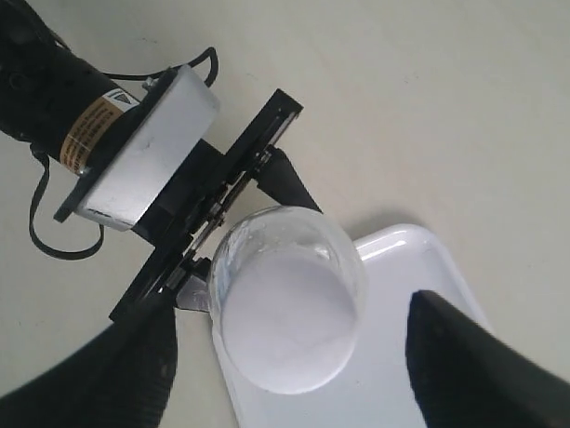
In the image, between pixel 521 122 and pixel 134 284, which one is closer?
pixel 134 284

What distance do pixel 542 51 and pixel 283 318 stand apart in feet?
1.378

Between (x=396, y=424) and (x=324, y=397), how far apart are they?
53 mm

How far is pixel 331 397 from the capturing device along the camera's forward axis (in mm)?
340

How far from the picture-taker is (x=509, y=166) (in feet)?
1.274

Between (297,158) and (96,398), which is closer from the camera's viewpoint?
(96,398)

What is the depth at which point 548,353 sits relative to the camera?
33.8 cm

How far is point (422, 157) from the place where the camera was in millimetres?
398

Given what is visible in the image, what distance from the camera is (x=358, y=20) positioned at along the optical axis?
45.3 cm

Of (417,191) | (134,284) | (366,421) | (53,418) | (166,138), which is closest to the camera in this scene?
(53,418)

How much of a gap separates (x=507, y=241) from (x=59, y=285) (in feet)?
1.209

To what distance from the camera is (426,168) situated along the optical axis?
394 millimetres

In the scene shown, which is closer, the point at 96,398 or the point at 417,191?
the point at 96,398

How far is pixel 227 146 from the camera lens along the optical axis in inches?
16.54

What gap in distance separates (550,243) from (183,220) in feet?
0.950

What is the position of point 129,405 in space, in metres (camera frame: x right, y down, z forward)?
(-0.030, 0.037, 0.091)

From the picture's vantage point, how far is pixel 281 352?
0.414ft

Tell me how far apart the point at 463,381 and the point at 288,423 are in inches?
10.94

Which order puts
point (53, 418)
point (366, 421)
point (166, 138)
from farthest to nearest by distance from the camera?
point (366, 421) > point (166, 138) > point (53, 418)

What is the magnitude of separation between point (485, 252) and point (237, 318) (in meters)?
0.293

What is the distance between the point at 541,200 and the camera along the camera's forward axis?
0.376 meters

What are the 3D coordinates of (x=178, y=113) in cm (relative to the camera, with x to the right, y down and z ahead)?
(-4.2, -4.0, 18.2)

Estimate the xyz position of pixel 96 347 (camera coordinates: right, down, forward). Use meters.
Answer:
(-0.036, 0.025, 0.089)
